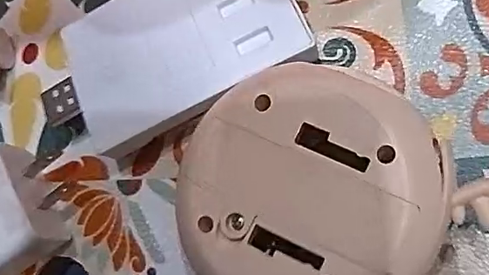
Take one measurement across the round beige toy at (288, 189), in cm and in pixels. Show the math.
True size ≈ 6.7 cm
Opposite edges: (191, 139), (432, 264)
Size in pixels = sqrt((432 - 191)^2 + (264 - 139)^2) = 271 px
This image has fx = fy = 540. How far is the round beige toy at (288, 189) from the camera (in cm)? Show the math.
Depth = focal length * true size / size in pixels = 540 * 6.7 / 271 = 13.4 cm
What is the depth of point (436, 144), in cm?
12.9
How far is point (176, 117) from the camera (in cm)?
15.9
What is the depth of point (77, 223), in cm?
16.9
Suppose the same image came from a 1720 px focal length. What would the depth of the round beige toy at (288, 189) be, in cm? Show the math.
Depth = focal length * true size / size in pixels = 1720 * 6.7 / 271 = 42.5 cm
